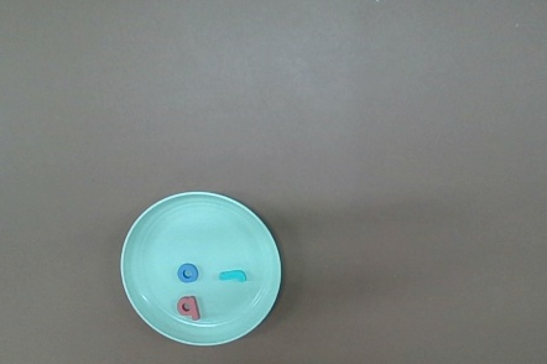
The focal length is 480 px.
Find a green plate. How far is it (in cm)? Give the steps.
Position in the image: (198, 259)
Endpoints: (121, 268), (280, 268)
Size in the image = 280 − 121 = 159 px
Actual size ≈ 19.7 cm
Depth = focal length × actual size / size in the image = 480 × 19.7 / 159 = 59.5 cm
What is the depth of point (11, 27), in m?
0.556
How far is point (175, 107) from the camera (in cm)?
57.2
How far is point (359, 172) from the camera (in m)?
0.583
